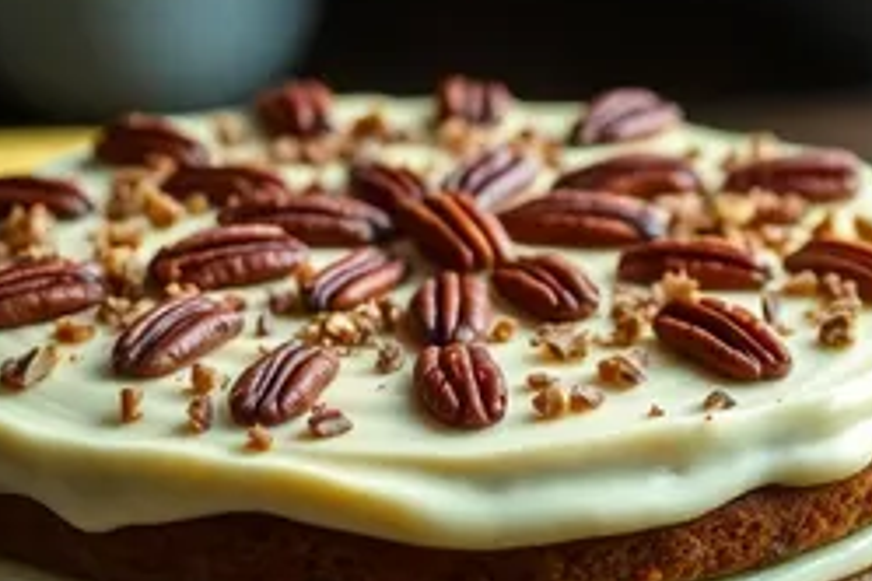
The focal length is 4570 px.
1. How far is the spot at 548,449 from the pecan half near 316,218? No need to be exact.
Straight line: 11 centimetres.
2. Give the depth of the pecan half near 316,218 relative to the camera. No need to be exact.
That's 84 centimetres.
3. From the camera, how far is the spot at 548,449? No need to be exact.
I'd estimate 75 centimetres.
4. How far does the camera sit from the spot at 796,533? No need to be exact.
77 centimetres, roughly.
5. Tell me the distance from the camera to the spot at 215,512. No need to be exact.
Approximately 75 centimetres.
